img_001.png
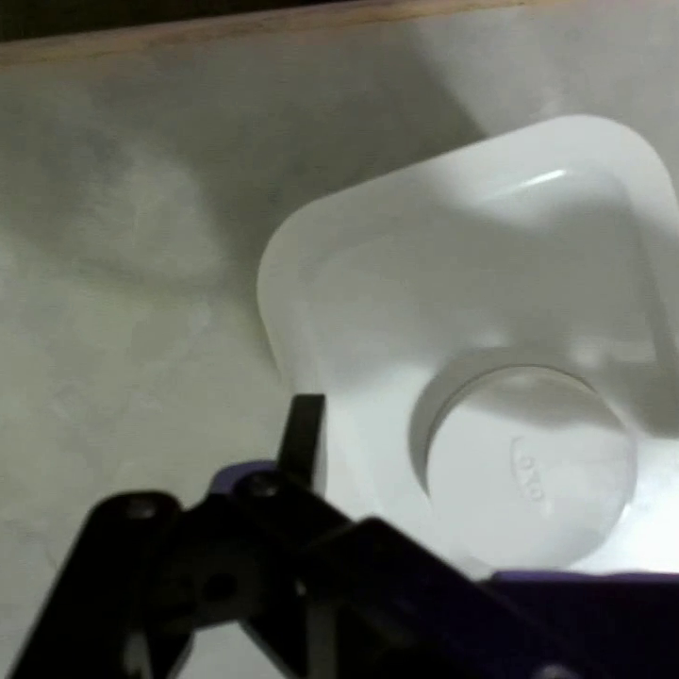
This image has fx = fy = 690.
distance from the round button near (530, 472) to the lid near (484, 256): 0.056 m.
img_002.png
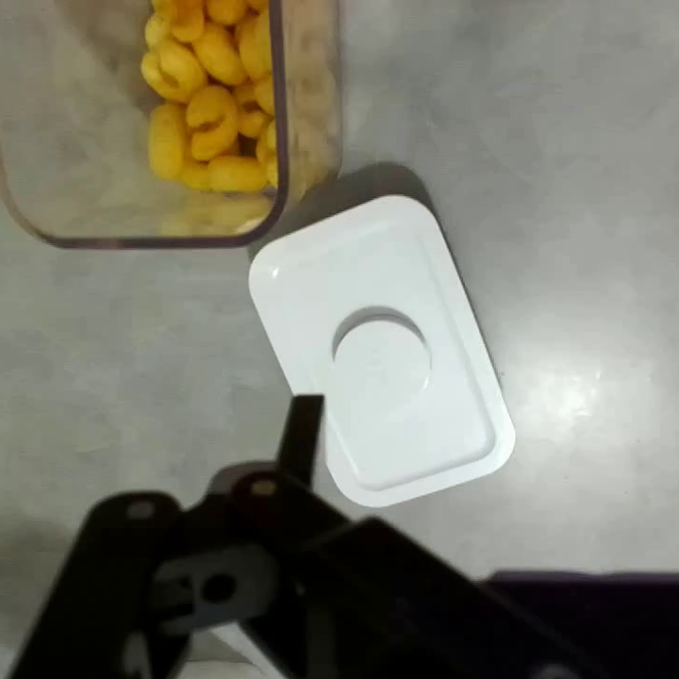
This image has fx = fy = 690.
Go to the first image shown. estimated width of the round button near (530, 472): 0.051 m.
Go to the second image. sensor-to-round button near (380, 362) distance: 0.384 m.
